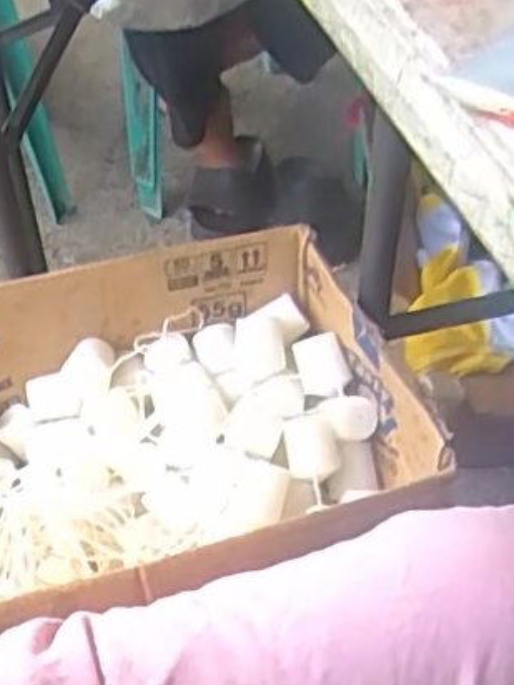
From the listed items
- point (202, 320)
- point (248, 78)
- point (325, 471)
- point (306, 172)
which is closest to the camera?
point (325, 471)

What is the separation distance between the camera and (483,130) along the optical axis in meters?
0.369

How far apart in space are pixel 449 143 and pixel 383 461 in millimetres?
363

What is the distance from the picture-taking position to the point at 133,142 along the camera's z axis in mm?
1514

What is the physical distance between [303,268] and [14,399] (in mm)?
266

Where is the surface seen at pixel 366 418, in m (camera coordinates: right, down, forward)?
(0.082, 0.058, 0.707)

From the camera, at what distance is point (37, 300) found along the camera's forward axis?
2.309 ft

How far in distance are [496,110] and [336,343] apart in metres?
0.374

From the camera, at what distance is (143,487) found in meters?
0.700

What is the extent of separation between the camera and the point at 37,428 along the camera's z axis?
740 mm

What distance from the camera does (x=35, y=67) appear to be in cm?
104.3

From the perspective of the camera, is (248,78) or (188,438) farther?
(248,78)

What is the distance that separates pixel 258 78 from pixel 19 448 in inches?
51.46

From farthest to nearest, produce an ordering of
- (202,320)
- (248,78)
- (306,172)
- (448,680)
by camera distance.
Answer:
(248,78) → (306,172) → (202,320) → (448,680)

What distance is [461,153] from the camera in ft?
1.258

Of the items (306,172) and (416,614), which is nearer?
(416,614)

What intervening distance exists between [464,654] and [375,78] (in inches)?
10.55

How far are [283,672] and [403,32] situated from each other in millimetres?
282

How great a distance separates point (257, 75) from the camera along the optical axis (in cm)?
185.1

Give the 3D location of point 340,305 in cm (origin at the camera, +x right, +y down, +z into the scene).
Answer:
(6.2, -2.7, 71.5)

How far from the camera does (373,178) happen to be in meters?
1.147

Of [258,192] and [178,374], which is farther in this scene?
[258,192]

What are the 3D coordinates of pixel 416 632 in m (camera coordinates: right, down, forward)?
(0.055, 0.101, 0.321)
